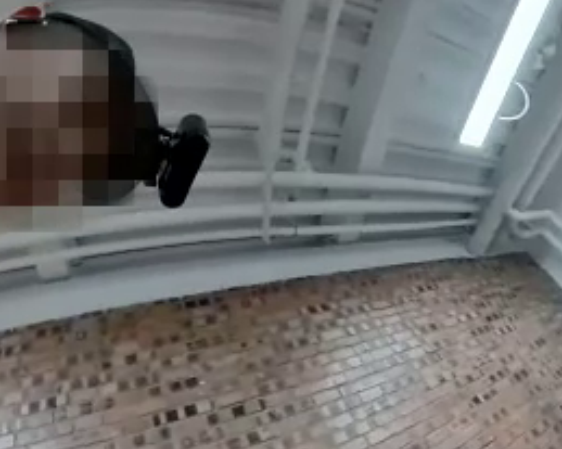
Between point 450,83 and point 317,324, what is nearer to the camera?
point 317,324

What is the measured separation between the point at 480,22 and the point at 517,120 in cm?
100.6

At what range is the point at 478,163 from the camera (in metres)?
2.63

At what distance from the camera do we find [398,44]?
1612 millimetres

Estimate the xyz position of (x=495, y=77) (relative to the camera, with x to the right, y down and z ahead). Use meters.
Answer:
(1.022, -0.843, 1.472)

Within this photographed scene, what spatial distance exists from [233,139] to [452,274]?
168.7cm

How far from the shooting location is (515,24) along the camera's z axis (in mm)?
1322

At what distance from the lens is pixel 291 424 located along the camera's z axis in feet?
3.79

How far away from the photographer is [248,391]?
1.28 meters

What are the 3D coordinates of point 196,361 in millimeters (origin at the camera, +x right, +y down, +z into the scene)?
(-388, 558, 1395)

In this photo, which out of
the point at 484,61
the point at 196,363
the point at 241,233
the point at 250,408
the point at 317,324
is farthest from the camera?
the point at 484,61

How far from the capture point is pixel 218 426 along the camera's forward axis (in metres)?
1.14

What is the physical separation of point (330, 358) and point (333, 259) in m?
0.78

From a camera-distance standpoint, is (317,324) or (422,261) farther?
(422,261)

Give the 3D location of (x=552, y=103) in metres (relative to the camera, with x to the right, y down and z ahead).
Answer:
(1.811, -1.025, 1.861)

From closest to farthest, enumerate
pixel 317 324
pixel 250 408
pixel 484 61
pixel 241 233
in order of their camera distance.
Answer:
pixel 250 408 < pixel 317 324 < pixel 241 233 < pixel 484 61

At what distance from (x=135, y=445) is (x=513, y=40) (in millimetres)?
2419

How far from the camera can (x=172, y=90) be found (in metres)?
1.79

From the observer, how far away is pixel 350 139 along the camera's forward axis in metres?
2.06

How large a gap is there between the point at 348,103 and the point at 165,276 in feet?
4.73

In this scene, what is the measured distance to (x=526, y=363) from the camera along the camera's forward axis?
4.717 feet

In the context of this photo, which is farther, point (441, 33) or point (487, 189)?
point (487, 189)

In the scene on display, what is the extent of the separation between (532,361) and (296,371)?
1.46 meters
